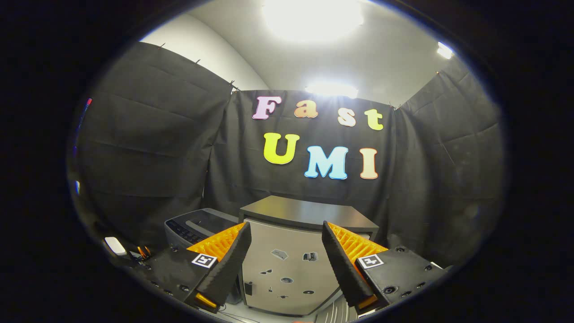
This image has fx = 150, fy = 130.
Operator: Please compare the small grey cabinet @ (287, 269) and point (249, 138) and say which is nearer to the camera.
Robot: The small grey cabinet @ (287, 269).
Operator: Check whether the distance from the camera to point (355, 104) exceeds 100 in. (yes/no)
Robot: No.
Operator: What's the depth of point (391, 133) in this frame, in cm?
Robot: ~113.7 cm.
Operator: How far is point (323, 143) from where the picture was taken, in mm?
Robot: ~1221 mm.
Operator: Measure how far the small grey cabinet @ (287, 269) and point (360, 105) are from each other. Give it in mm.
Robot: ~1578 mm.
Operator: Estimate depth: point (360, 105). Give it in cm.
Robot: ~125.2 cm.
